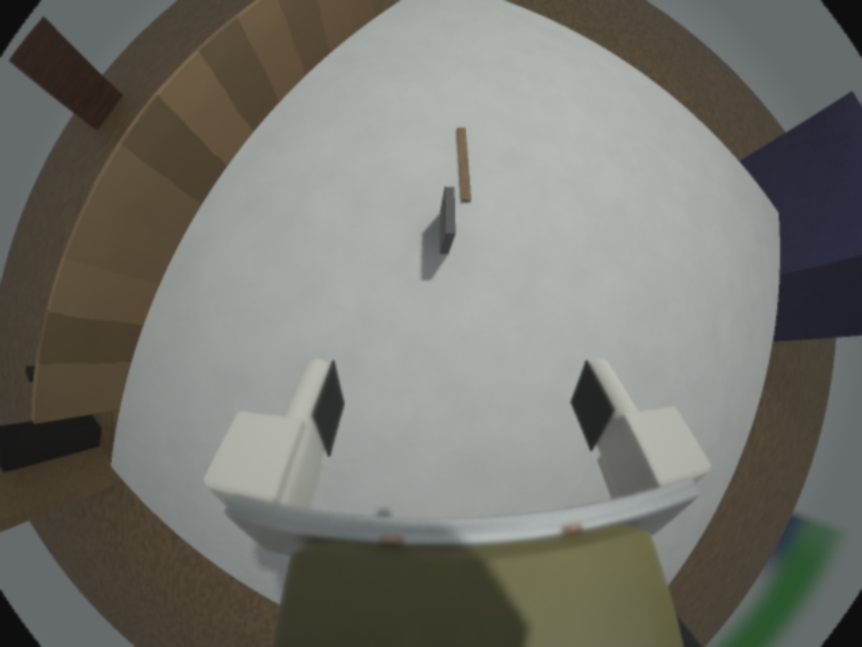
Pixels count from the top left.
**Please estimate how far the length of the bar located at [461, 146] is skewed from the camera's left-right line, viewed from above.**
89°

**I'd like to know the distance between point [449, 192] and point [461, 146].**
14 centimetres

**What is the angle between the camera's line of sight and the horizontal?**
85°

